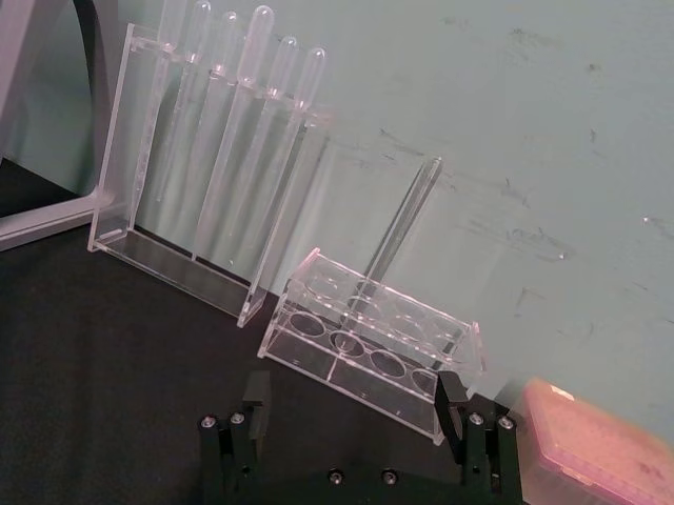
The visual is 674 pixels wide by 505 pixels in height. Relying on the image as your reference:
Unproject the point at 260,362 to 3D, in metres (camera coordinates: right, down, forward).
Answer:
(-0.056, 0.083, 0.313)

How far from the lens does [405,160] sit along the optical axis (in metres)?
0.342

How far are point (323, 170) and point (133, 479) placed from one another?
0.851 ft

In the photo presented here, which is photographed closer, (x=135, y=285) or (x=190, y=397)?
(x=190, y=397)

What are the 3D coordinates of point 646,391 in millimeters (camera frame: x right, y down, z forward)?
(266, 119, 351)

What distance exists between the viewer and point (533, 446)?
0.289m

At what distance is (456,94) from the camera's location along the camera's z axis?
0.317 metres

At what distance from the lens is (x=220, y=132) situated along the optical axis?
37.6cm

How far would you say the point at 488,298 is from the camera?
1.181 feet

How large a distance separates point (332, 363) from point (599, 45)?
1.000ft

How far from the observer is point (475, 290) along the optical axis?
361 millimetres

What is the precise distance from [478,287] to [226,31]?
286 millimetres

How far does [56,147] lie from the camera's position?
0.430 meters

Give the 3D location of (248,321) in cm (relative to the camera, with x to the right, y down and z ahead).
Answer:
(-7.3, 5.8, 35.1)

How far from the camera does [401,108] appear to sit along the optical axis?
330 mm

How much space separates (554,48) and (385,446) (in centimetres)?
30.6

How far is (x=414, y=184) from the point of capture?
346 mm

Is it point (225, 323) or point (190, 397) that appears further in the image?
point (225, 323)

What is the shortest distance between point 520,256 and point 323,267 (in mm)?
169

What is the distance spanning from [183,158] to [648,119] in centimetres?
37.9

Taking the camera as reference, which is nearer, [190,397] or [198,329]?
[190,397]
